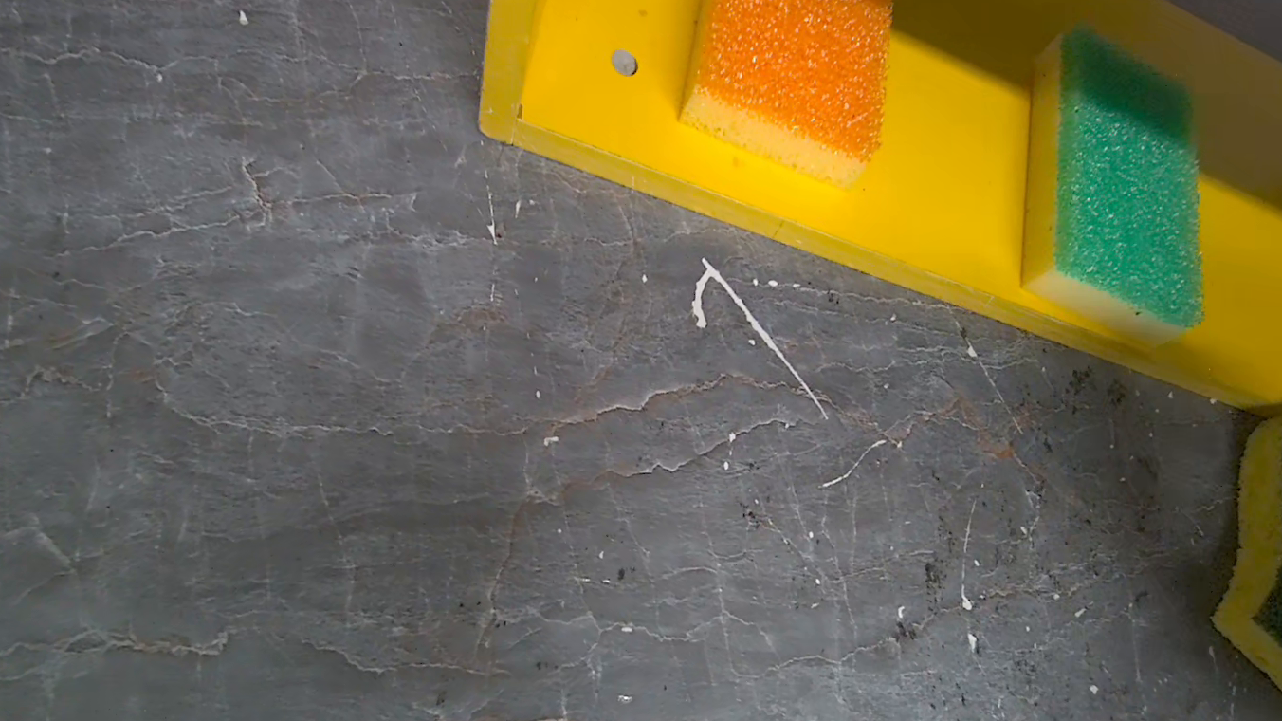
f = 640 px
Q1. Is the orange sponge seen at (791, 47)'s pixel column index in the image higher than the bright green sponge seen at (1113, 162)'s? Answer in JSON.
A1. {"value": "no"}

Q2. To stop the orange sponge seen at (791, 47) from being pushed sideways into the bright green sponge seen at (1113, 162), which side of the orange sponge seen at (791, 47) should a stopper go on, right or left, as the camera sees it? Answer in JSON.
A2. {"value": "right"}

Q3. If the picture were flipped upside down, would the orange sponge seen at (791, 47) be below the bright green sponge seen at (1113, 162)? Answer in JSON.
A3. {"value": "yes"}

